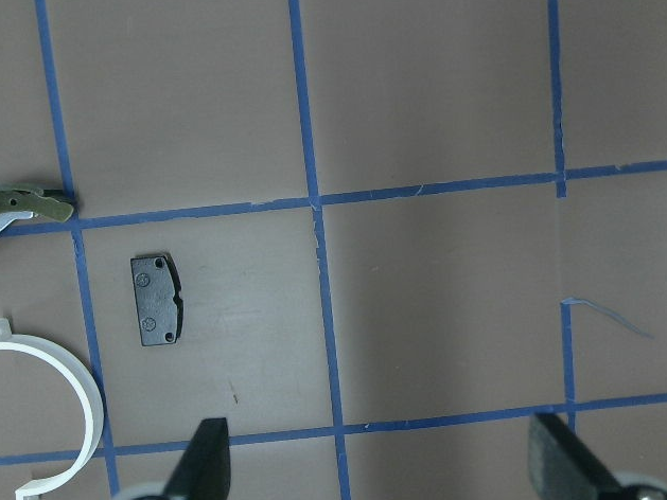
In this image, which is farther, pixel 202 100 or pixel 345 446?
pixel 345 446

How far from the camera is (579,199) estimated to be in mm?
484

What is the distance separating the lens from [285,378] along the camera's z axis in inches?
19.94

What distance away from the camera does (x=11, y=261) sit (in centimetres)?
49.5

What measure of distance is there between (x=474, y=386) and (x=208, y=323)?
28.0 centimetres

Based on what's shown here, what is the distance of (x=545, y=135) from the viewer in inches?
18.79

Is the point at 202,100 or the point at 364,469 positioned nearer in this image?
the point at 202,100

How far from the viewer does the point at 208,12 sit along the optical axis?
0.467m

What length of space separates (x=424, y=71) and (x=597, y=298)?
28.5 centimetres

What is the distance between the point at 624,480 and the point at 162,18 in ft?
2.172

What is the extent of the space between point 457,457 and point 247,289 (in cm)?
28.0

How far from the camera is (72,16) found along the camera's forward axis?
46.9 cm

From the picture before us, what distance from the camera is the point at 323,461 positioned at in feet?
1.692

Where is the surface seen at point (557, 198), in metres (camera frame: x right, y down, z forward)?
(0.221, -0.051, 0.484)

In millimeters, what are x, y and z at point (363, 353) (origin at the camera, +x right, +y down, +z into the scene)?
(30, 106, 503)

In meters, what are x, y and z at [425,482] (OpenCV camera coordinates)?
(0.097, 0.246, 0.518)

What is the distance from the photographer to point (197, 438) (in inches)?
5.17

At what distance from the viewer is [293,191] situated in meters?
0.486

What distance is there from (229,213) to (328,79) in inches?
6.36

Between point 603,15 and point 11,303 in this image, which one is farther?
point 11,303

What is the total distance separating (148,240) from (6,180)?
0.151 m
